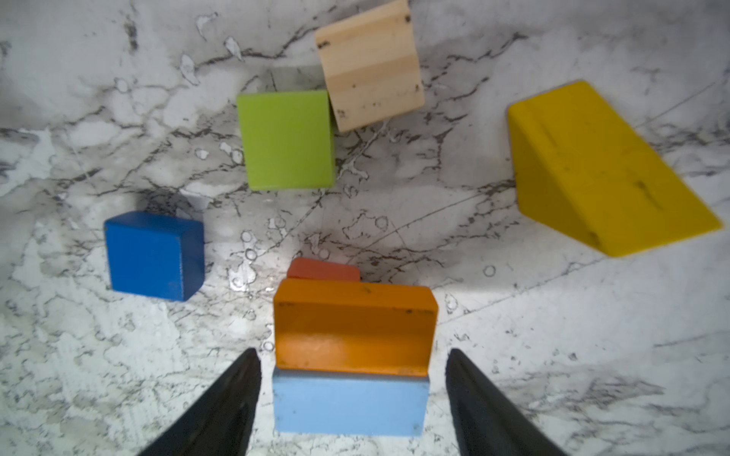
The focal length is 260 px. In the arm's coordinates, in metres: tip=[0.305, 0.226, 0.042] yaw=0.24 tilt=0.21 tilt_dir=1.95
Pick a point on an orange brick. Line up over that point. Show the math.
Orange brick: at (356, 328)
Spot straight below the gripper: (352, 362)
Offset right in the image ≈ 0.001 m
Offset up in the image ≈ 0.014 m
Image right, in the arm's axes = (cos(yaw), sin(yaw)) = (cos(0.24), sin(0.24)) = (0.971, 0.238)
Image up, in the arm's axes = (-sin(yaw), cos(yaw)) = (-0.238, 0.971)
Move = offset right · image right + offset up · image up = 0.001 · (0.971, 0.238) + 0.014 · (-0.238, 0.971) = (-0.002, 0.014) m
Goal = tip + move = (0.305, 0.226) + (-0.002, 0.014) = (0.303, 0.240) m
Length of the move = √((-0.002)² + 0.014²) = 0.014 m
Already lined up (within 0.02 m)? 0.014 < 0.02, so yes
